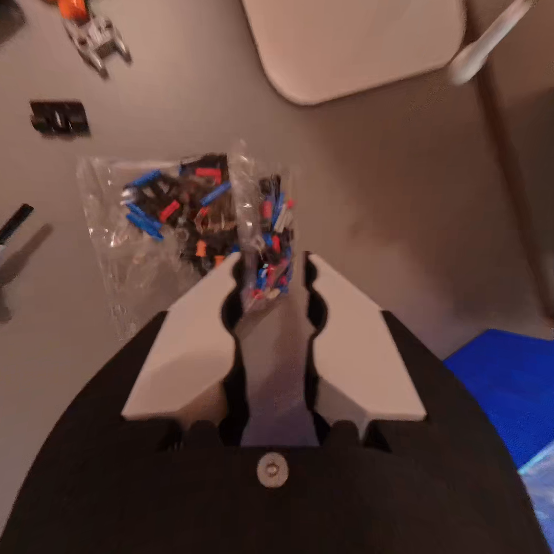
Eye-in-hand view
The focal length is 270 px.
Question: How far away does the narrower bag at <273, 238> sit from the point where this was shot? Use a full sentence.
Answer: The distance between the lens and the narrower bag at <273, 238> is 7.0 in.

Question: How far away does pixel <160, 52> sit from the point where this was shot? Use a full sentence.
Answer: The distance between the lens and pixel <160, 52> is 6.4 in.

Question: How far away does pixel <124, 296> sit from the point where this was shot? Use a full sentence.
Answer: The distance between the lens and pixel <124, 296> is 6.8 in.

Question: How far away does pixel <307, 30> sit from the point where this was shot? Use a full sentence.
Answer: The distance between the lens and pixel <307, 30> is 7.1 in.

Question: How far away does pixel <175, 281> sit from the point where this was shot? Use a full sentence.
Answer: The distance between the lens and pixel <175, 281> is 7.1 in.

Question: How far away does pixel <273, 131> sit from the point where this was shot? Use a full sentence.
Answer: The distance between the lens and pixel <273, 131> is 7.4 in.

